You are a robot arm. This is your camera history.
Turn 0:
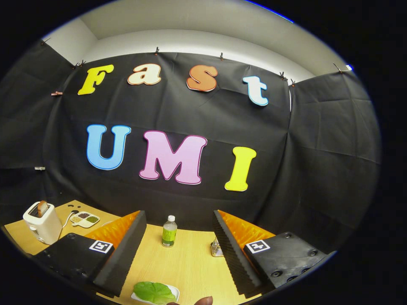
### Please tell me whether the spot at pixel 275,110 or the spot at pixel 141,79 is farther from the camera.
the spot at pixel 275,110

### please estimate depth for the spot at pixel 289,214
0.723 m

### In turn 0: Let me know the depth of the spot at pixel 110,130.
0.700 m

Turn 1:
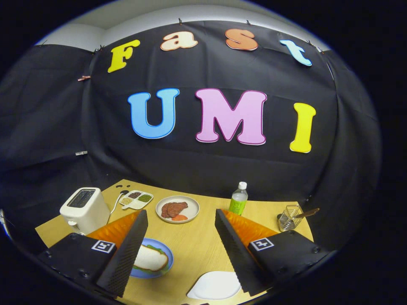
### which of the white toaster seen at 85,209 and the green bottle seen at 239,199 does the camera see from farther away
the green bottle

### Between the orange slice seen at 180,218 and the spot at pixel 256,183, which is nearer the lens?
the orange slice seen at 180,218

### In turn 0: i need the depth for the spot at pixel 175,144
0.757 m

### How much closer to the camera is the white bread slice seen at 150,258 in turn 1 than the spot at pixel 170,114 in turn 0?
0.491 m

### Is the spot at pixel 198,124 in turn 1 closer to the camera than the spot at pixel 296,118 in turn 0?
yep

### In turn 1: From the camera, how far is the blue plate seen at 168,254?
0.311 m

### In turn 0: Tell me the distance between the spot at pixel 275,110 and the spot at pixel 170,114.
0.718 m

